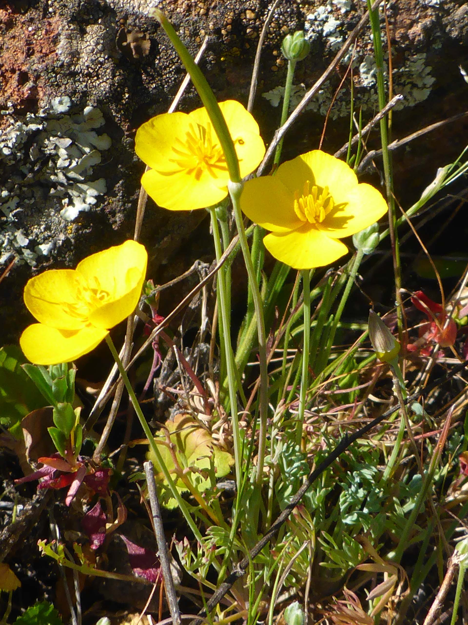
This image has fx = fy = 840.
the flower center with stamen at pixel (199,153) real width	0.4 inches.
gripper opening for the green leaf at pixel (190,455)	0.6 inches.
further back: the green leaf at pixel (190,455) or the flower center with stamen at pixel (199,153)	The green leaf.
